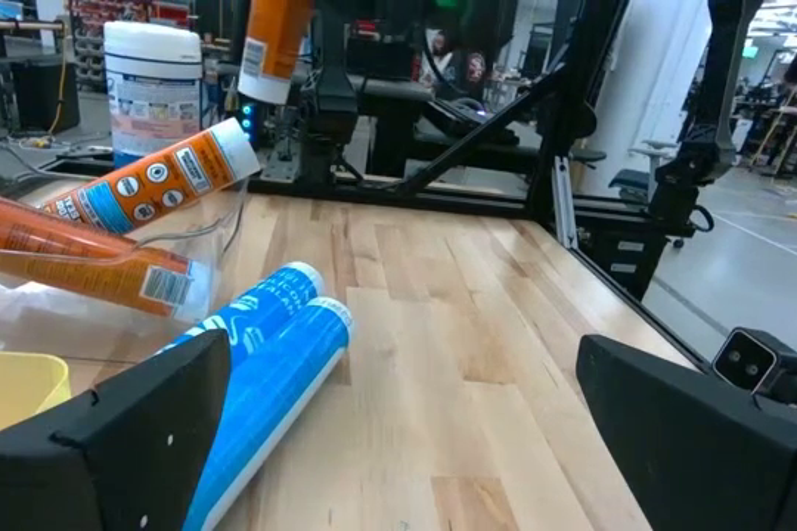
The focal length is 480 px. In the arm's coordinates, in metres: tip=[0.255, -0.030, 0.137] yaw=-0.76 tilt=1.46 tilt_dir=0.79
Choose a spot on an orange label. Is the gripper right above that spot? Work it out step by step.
Orange label: at (0, 226)
Spot straight below the gripper: below the picture
Offset right in the picture: about -0.232 m
Offset up in the picture: about 0.186 m
Picture right, in the arm's axes = (cos(yaw), sin(yaw)) = (cos(-0.76), sin(-0.76)) = (0.725, -0.689)
Picture up, in the arm's axes = (-sin(yaw), cos(yaw)) = (0.689, 0.725)
Move = offset right * picture right + offset up * picture up = -0.232 * (0.725, -0.689) + 0.186 * (0.689, 0.725) = (-0.040, 0.295) m
New position = tip + move = (0.255, -0.030) + (-0.040, 0.295) = (0.215, 0.265) m
Distance to move = sqrt((-0.040)^2 + 0.295^2) = 0.298 m
Lined up (within 0.02 m)? 0.298 >= 0.02, so no
